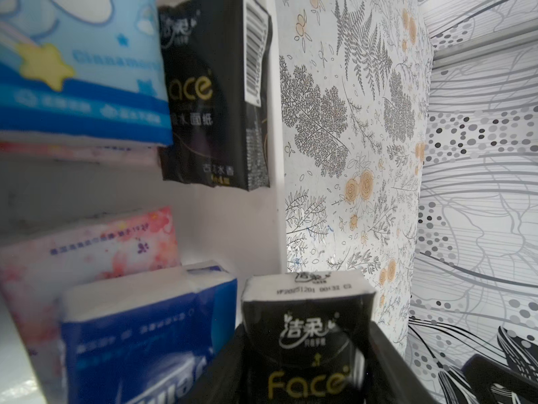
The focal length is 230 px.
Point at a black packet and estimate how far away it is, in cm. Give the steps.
Location: (306, 312)
Opposite edges: (246, 337), (368, 337)
Size in pixels = 368 − 246 = 122 px
True size ≈ 3.9 cm
Distance = focal length × true size ÷ size in pixels = 230 × 3.9 ÷ 122 = 7.4 cm
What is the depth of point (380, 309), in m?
0.418
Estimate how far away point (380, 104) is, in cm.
35.1
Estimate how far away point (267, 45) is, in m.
0.092
